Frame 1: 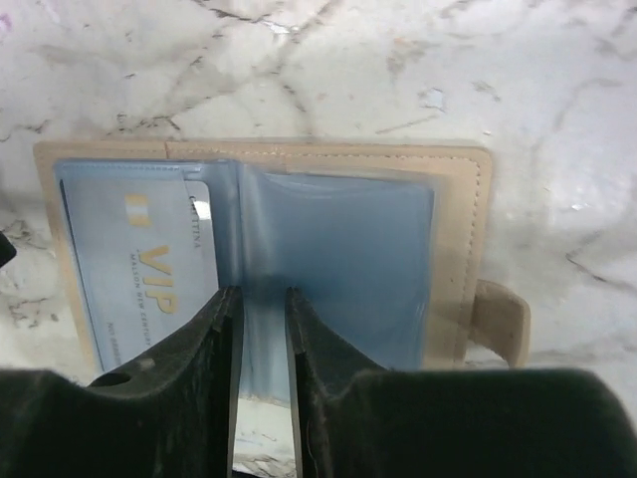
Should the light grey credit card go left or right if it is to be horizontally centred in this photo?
Right
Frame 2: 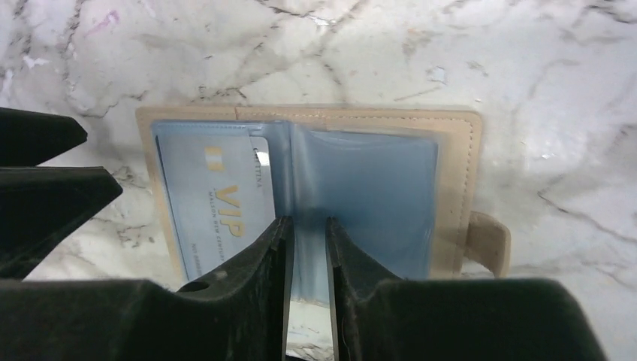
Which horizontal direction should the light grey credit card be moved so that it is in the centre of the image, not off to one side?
Right
